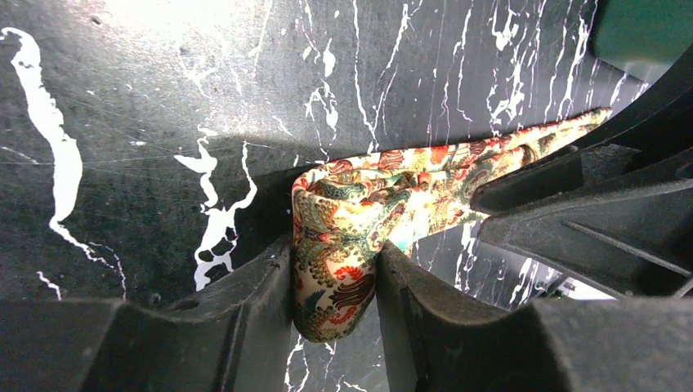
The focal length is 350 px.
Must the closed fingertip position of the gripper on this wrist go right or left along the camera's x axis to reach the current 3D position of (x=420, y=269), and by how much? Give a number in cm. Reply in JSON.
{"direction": "right", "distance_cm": 2.6}

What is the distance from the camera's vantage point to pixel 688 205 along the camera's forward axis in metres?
0.137

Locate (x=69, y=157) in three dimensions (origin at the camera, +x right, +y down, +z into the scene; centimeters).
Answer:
(-7.3, -1.1, 9.4)

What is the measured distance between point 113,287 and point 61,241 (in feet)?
0.073

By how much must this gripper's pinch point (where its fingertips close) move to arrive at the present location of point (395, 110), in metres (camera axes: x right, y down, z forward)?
(0.029, -0.061, 0.022)

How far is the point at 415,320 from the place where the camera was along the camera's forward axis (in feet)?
0.222

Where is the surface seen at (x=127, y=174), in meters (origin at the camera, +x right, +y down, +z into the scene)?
(-0.064, -0.007, 0.105)

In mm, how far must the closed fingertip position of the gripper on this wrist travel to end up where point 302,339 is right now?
69

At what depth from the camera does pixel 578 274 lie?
0.529ft

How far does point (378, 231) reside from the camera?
0.118m

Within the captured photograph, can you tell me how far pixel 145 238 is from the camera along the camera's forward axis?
11.5 centimetres

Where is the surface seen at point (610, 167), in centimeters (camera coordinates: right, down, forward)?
(13.1, -1.5, 16.8)

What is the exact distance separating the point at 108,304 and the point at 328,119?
0.400 ft

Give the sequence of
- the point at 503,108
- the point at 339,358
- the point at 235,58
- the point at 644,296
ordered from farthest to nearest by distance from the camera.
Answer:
the point at 503,108 > the point at 339,358 > the point at 644,296 > the point at 235,58

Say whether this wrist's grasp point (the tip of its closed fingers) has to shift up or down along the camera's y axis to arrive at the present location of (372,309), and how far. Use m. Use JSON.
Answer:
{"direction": "down", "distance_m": 0.051}

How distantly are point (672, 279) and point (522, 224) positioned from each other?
2.45 inches

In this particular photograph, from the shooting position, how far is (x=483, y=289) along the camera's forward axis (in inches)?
13.17

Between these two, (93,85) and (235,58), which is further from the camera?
(235,58)

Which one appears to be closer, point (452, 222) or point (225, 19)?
point (225, 19)

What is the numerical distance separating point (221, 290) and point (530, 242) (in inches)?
5.58

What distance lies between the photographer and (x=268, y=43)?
0.391 ft

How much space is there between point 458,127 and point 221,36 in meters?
0.149

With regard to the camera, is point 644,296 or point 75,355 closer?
point 75,355

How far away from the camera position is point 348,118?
15.3cm

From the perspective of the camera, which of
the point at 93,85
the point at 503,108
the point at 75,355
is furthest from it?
the point at 503,108

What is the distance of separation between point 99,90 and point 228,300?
0.220 ft

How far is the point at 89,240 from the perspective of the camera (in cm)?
10.4
